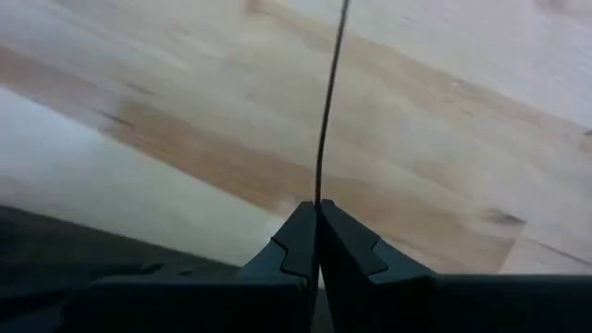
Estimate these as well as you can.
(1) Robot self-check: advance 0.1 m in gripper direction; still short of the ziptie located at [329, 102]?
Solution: nope
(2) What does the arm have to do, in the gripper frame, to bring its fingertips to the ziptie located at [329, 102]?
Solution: right 0.005 m, up 0.036 m, forward 0.042 m
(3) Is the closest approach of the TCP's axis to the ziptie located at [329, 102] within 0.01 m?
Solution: nope
